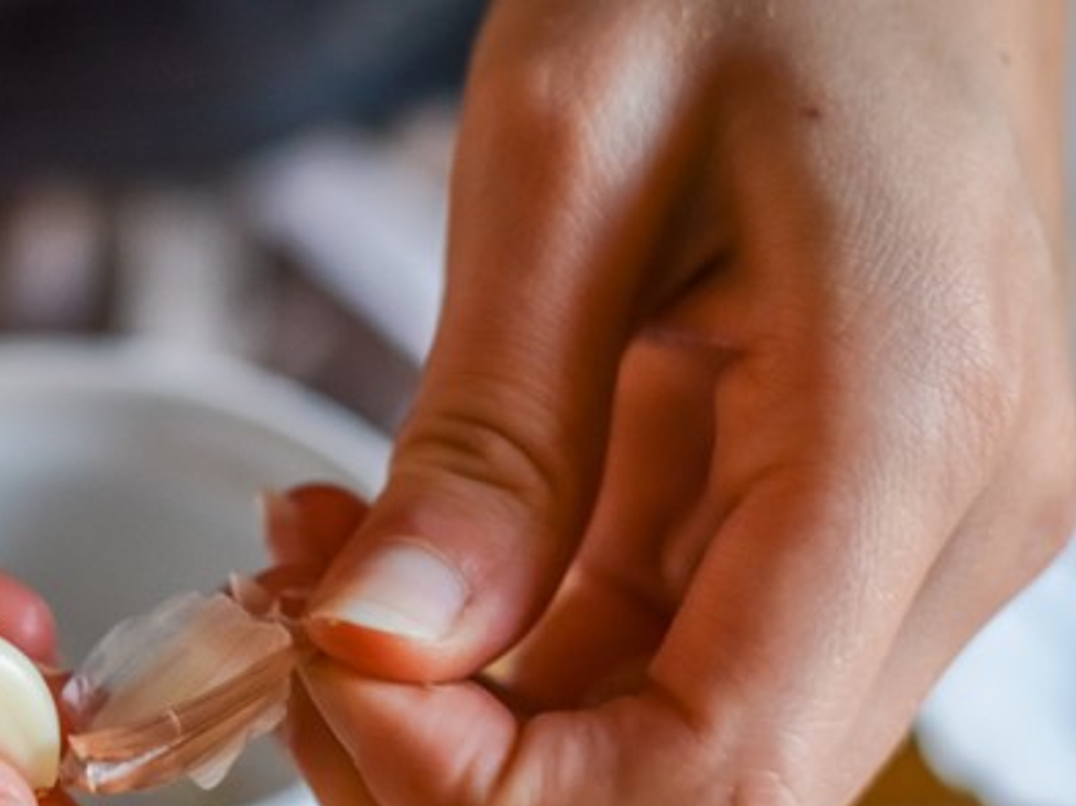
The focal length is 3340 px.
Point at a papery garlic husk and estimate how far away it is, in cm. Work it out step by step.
Position in the image: (176, 695)
Endpoints: (64, 763), (288, 627)
Size in the image = sqrt((288 - 64)^2 + (763 - 627)^2) = 262 px
Physical size: about 2.5 cm
Depth = focal length * physical size / size in the image = 3340 * 2.5 / 262 = 31.9 cm
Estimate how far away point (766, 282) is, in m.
0.301
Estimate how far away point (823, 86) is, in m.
0.302
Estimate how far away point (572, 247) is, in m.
0.307
